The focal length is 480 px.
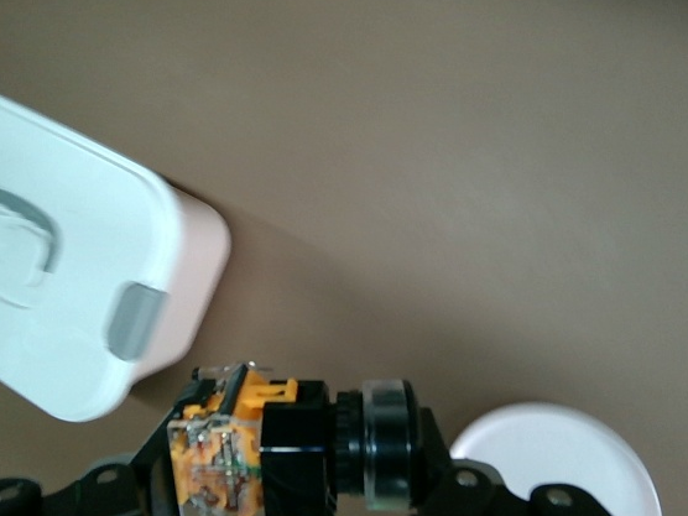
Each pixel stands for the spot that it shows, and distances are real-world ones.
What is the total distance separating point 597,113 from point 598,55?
0.05 m

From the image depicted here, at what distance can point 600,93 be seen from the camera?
17.28 inches

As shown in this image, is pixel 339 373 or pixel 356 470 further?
pixel 339 373

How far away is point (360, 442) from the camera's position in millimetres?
125

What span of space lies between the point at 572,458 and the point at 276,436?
16.35 inches

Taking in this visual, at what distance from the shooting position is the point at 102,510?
100mm

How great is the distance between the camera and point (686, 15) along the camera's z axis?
16.54 inches

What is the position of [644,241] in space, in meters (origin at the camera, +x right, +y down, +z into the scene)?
(0.269, -0.014, 0.428)

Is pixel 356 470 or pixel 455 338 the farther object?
pixel 455 338

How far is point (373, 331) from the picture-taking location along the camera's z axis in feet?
1.63

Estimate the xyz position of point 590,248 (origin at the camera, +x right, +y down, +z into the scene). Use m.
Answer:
(0.227, -0.009, 0.440)

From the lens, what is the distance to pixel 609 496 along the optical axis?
0.43 m

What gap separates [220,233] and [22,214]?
182 millimetres

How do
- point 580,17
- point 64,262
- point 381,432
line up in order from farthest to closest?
point 580,17
point 64,262
point 381,432

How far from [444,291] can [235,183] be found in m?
0.26

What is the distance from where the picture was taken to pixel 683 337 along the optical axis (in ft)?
1.38

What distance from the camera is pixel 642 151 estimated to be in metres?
0.43

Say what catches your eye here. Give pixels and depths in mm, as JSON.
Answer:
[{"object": "orange switch", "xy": [274, 454], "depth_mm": 121}]
